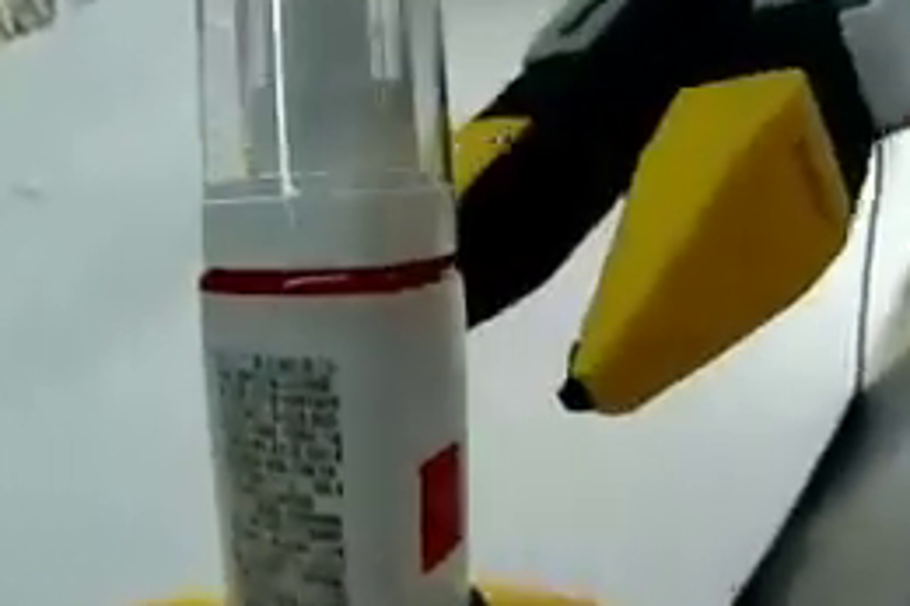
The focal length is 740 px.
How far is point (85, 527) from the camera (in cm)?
30.7
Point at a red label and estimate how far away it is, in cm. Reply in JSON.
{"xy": [439, 474], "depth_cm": 8.3}
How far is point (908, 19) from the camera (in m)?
0.089
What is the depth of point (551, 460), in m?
0.315
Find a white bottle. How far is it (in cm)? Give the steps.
Location: (330, 281)
Endpoints: (208, 376), (464, 373)
Span in the image = sqrt((464 - 208)^2 + (376 - 373)^2) = 256 px
Actual span: about 2.9 cm
Depth = focal length * actual span / span in the image = 740 * 2.9 / 256 = 8.4 cm
